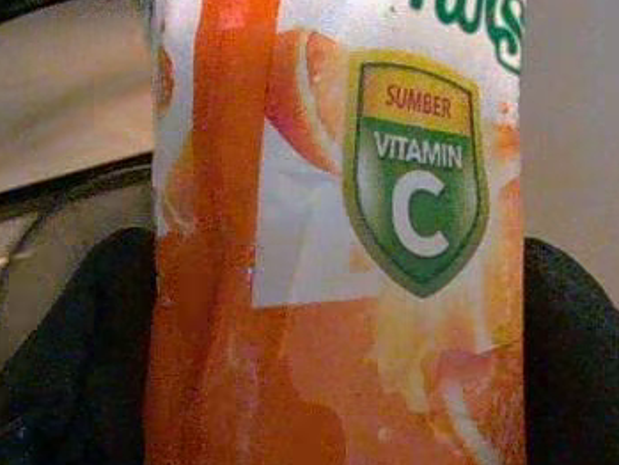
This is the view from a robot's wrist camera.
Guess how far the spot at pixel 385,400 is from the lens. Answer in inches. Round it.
3 inches
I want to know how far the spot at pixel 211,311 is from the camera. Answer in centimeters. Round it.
7 centimeters
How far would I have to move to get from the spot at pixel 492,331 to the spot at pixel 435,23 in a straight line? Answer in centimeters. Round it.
3 centimeters
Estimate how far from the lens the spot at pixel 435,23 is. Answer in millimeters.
77 millimeters
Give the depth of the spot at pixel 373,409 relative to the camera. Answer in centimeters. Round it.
7 centimeters
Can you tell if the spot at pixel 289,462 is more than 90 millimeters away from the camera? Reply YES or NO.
NO
